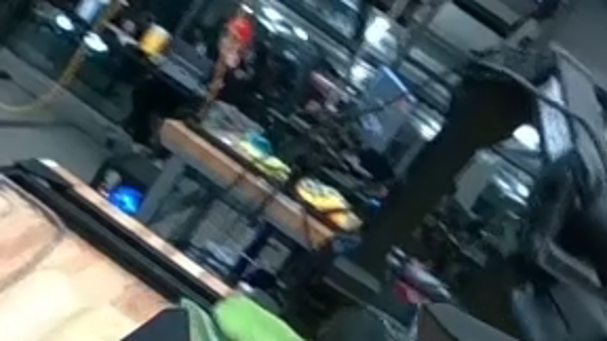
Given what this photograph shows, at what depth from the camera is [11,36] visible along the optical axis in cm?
454.5

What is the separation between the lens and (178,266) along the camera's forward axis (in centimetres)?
83.9

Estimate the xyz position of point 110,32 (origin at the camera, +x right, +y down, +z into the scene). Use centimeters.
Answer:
(-129.1, -91.6, 450.7)

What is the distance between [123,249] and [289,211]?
138.8 centimetres

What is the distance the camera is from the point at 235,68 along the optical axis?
4543mm

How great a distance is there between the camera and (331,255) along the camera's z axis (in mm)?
754

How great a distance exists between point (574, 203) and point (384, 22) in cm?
453.2

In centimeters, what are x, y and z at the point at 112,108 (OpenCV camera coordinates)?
(-129.3, -41.8, 453.9)

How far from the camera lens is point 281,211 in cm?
217.2

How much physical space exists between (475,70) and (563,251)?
0.28 meters

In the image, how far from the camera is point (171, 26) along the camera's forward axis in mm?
4594

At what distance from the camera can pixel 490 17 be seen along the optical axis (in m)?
5.00

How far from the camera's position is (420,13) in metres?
4.92

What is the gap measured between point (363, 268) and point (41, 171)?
1.352ft

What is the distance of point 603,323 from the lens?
41.3 cm

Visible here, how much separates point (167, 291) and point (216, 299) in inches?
2.57

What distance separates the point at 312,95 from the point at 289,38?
0.41 metres

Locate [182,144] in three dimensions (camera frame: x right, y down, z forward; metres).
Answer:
(-0.392, -0.083, 2.172)
